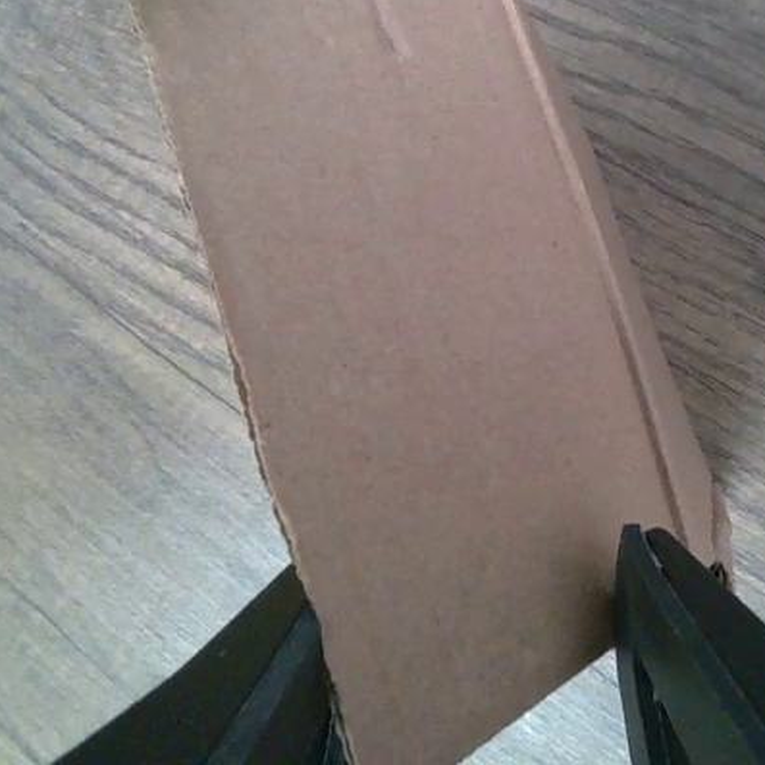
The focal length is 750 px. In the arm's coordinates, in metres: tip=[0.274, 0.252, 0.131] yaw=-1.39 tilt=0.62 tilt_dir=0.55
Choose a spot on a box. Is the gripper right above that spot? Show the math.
Box: pixel (461, 399)
Where the gripper would land: (494, 573)
Offset right in the picture ≈ -0.003 m
Offset up in the picture ≈ 0.022 m
Picture right, in the arm's axes = (cos(yaw), sin(yaw)) = (cos(-1.39), sin(-1.39)) = (0.180, -0.984)
Picture up, in the arm's axes = (-sin(yaw), cos(yaw)) = (0.984, 0.180)
Move = offset right × picture right + offset up × picture up = -0.003 × (0.180, -0.984) + 0.022 × (0.984, 0.180) = (0.021, 0.007) m
Target = tip + move = (0.274, 0.252) + (0.021, 0.007) = (0.295, 0.259) m
Distance to move = √(0.021² + 0.007²) = 0.022 m
Lined up (within 0.02 m)? 0.022 ≥ 0.02, so no
